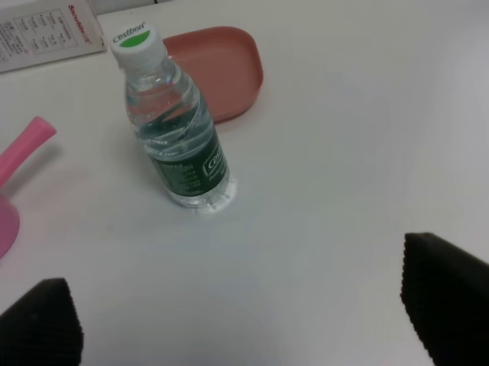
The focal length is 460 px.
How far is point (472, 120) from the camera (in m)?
0.39
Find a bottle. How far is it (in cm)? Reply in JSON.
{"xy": [173, 130], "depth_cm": 30.2}
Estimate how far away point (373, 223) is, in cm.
34.7
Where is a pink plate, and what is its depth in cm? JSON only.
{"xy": [221, 69], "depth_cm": 48.1}
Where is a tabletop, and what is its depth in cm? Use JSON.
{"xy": [360, 136], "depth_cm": 39.9}
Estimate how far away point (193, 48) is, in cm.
50.0
